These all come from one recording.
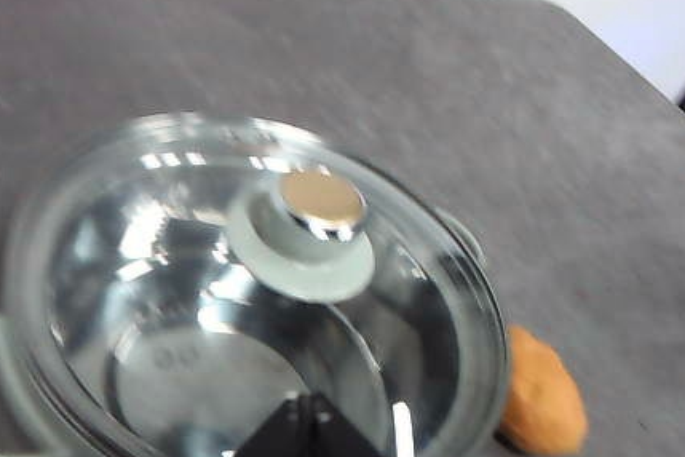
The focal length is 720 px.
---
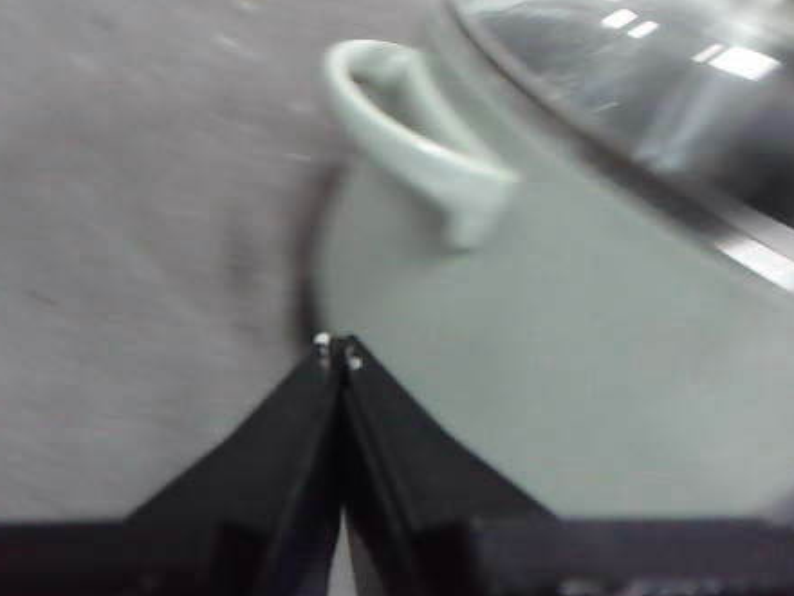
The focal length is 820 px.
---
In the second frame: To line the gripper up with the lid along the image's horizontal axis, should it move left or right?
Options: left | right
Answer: right
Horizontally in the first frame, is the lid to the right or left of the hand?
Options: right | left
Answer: left
